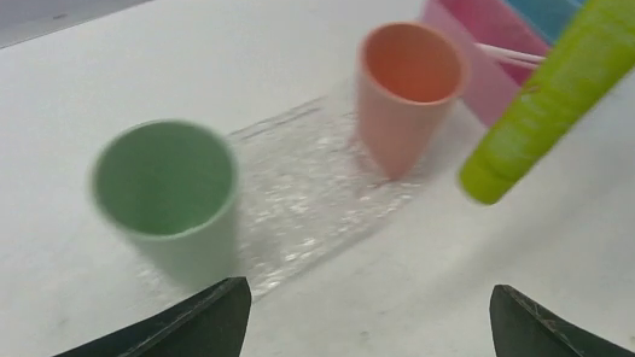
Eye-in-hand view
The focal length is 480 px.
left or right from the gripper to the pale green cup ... left
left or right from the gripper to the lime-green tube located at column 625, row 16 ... right
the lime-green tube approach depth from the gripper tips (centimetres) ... 10.3
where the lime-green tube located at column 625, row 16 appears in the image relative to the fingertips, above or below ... above
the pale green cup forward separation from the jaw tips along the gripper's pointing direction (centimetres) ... 16.8
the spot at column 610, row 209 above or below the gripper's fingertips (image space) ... above
